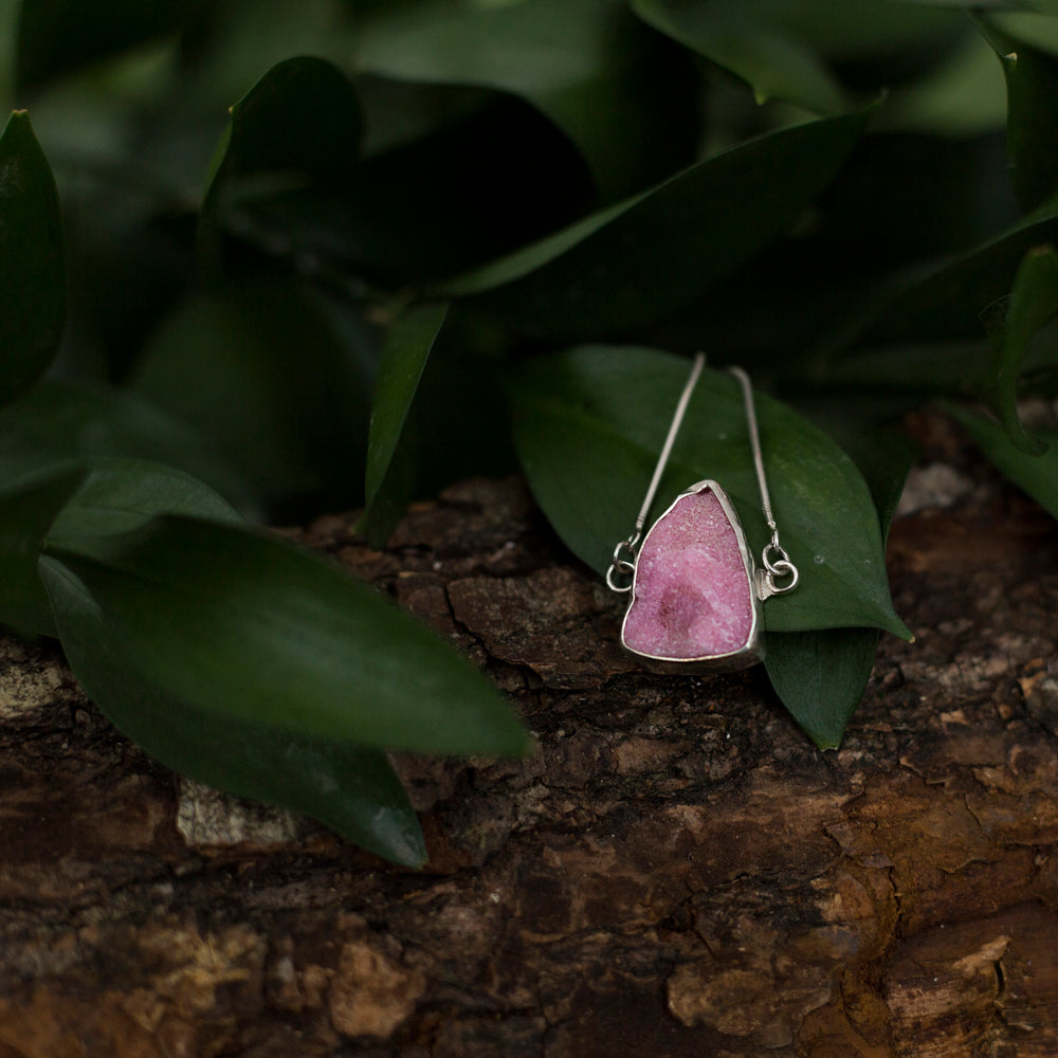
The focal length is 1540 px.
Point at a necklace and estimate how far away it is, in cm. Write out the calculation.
Position in the image: (698, 568)
Endpoints: (686, 670), (730, 368)
Size in the image = √((730 − 686)² + (670 − 368)²) = 305 px
Real size ≈ 4.4 cm
Depth = focal length × real size ÷ size in the image = 1540 × 4.4 ÷ 305 = 22.2 cm
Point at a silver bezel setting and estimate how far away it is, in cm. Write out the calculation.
Position in the image: (754, 594)
Endpoints: (701, 672), (714, 481)
Size in the image = √((714 − 701)² + (672 − 481)²) = 191 px
Real size ≈ 2.7 cm
Depth = focal length × real size ÷ size in the image = 1540 × 2.7 ÷ 191 = 21.8 cm
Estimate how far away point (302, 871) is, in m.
0.208
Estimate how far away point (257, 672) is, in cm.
18.3
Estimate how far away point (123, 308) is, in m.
0.291
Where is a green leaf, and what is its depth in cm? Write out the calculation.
Position in the image: (285, 642)
Endpoints: (52, 549), (526, 740)
Size in the image = √((526 − 52)² + (740 − 549)²) = 511 px
Real size ≈ 6.1 cm
Depth = focal length × real size ÷ size in the image = 1540 × 6.1 ÷ 511 = 18.4 cm
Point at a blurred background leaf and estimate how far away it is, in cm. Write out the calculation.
Position in the image: (666, 236)
Endpoints: (491, 315), (865, 122)
Size in the image = √((865 − 491)² + (315 − 122)²) = 421 px
Real size ≈ 6.5 cm
Depth = focal length × real size ÷ size in the image = 1540 × 6.5 ÷ 421 = 23.8 cm
